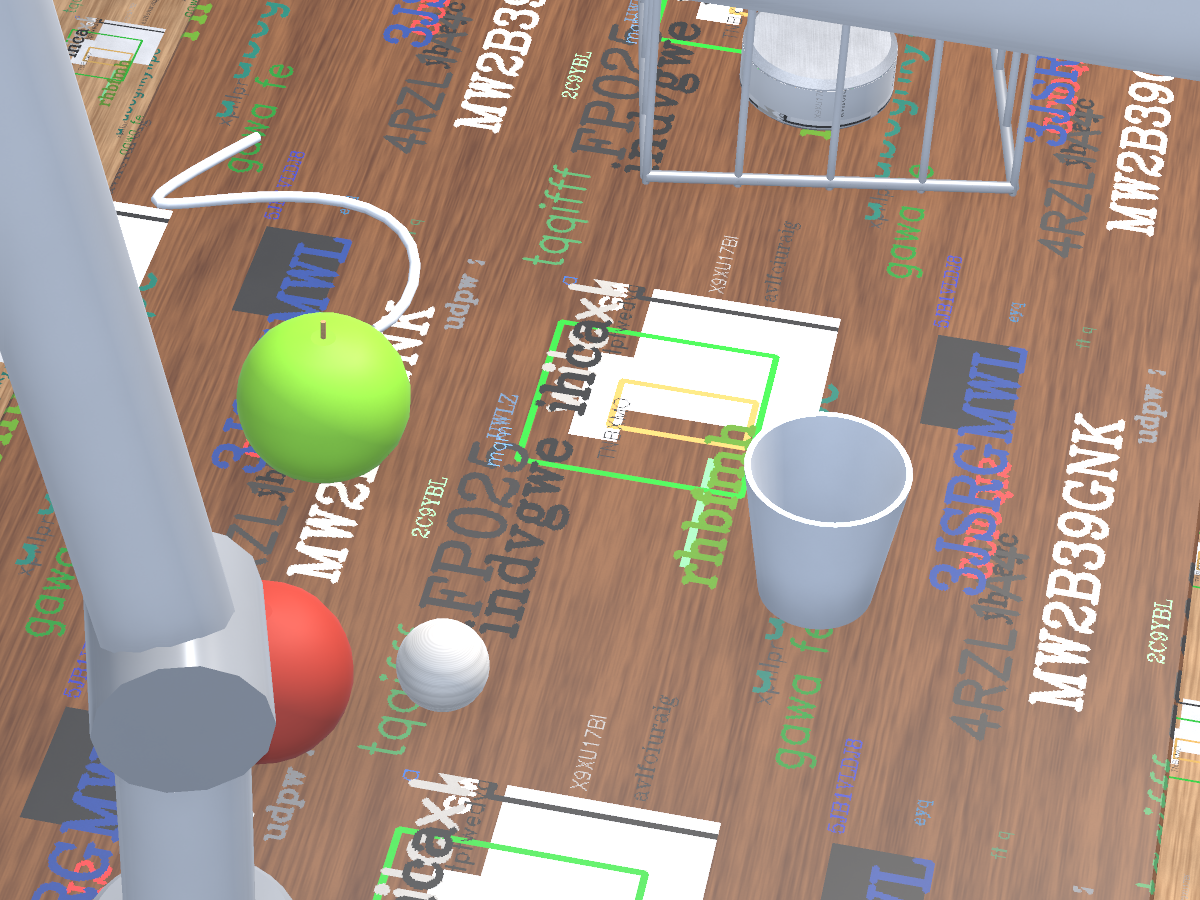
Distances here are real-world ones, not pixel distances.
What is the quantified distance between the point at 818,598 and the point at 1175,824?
3.917 feet

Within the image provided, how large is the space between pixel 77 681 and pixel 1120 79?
71.9 cm

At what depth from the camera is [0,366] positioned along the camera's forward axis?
10.708ft

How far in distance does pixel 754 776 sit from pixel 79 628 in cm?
32.4

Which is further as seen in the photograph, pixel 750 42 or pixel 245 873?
pixel 750 42

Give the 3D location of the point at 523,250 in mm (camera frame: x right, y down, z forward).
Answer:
(-40, -104, 2028)

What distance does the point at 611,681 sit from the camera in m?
1.802

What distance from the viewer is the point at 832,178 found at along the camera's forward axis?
6.790ft

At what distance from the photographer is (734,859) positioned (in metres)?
1.725

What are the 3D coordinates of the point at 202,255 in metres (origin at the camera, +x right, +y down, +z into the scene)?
(-0.206, -0.101, 2.014)

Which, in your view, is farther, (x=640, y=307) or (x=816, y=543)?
(x=640, y=307)

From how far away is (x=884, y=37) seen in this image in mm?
2119

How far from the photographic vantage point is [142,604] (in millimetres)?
1465

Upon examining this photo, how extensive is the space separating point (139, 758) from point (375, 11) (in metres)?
0.766

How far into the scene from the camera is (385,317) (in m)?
1.976

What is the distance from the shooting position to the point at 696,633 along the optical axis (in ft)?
5.994
